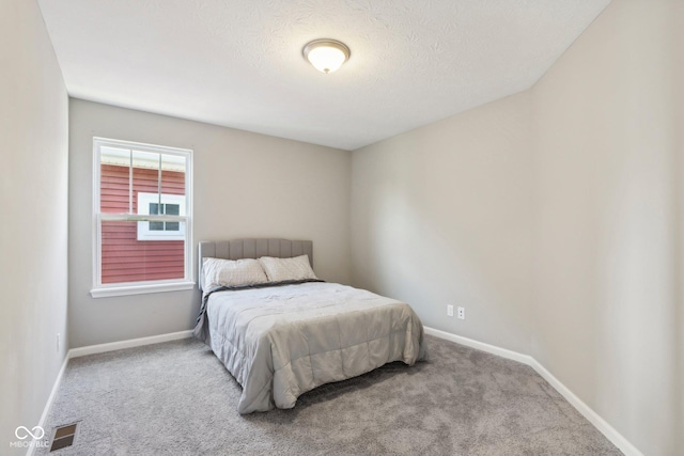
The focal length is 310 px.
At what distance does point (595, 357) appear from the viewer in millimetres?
1911

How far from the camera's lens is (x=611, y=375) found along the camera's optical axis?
1775 mm

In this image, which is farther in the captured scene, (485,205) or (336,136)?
(336,136)

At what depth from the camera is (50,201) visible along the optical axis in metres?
2.16

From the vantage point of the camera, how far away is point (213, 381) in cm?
249

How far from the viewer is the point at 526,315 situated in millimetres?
2785

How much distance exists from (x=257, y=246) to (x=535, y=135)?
3.19m

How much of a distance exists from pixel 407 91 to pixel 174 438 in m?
3.09

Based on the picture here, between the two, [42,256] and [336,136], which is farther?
[336,136]

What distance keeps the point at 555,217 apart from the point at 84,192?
13.8ft

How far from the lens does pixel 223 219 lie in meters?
3.77

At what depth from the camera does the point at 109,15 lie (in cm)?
185

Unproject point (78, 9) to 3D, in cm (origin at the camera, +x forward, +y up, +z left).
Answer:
(180, 127, 153)

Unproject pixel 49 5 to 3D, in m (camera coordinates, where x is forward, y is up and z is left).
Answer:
(1.77, 1.27, 1.67)

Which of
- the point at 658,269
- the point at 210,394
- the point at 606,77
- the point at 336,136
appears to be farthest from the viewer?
the point at 336,136

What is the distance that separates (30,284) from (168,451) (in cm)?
117

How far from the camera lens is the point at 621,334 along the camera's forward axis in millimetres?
1704

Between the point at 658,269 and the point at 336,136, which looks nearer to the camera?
the point at 658,269

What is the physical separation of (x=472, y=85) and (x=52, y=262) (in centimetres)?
357

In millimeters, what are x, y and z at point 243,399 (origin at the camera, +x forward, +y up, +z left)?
(2018, -1119, 643)

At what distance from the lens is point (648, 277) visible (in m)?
1.54

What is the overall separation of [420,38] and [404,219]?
2228mm

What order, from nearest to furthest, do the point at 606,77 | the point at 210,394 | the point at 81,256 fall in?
1. the point at 606,77
2. the point at 210,394
3. the point at 81,256
